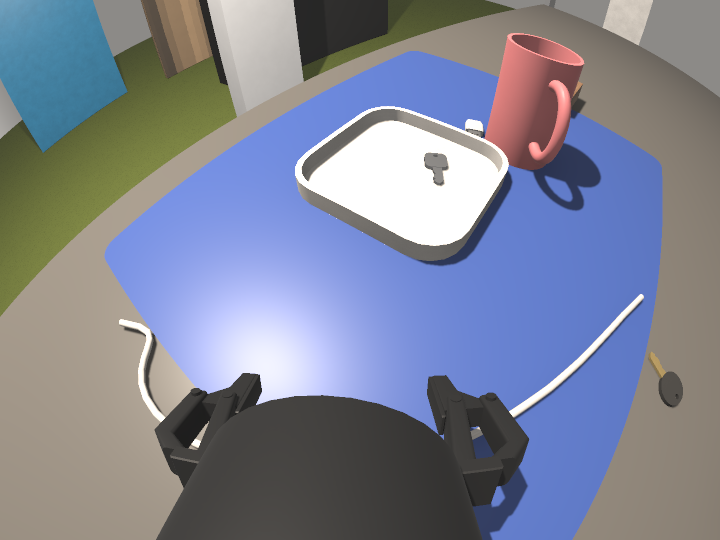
Tell me if the key at (436, 165) is farther away than pixel (514, 334).
A) Yes
B) No
=> A
Could you estimate how far pixel (236, 262) is from the camera?
A) 13.5 cm
B) 22.0 cm
=> B
Which one's further back, the mug at (533, 100) or pixel (87, 393)?
A) pixel (87, 393)
B) the mug at (533, 100)
=> B
Order pixel (547, 348) and the tray at (402, 181) by distance to the camera: which is closest?
A) the tray at (402, 181)
B) pixel (547, 348)
=> B
So how far is the mug at (533, 100) from the tray at (402, 181)?
A) 6.3 cm
B) 12.4 cm
=> B
In terms of depth, which comes first from the camera: pixel (653, 175) or pixel (171, 386)?
A) pixel (653, 175)
B) pixel (171, 386)
=> B
